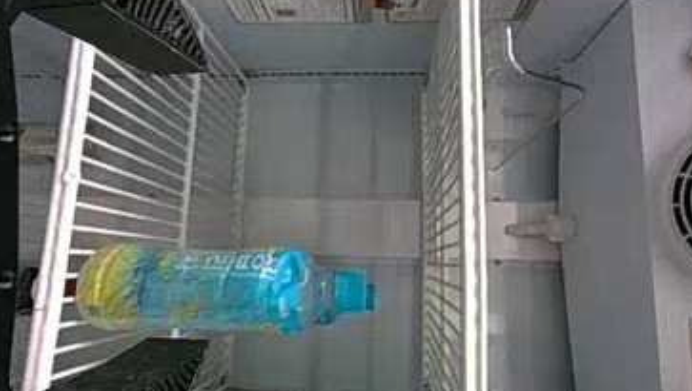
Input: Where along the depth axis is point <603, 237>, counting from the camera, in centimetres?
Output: That's 46.0 centimetres.
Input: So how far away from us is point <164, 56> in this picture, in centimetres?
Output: It's roughly 16.4 centimetres from the lens.
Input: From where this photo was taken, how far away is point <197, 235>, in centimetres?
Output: Around 50.9 centimetres.
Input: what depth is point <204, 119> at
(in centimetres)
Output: Point <204, 119> sits about 52.8 centimetres away.
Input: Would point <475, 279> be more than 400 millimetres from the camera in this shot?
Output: no
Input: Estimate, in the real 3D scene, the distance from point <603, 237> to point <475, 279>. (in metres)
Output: Around 0.295 metres, point to point.
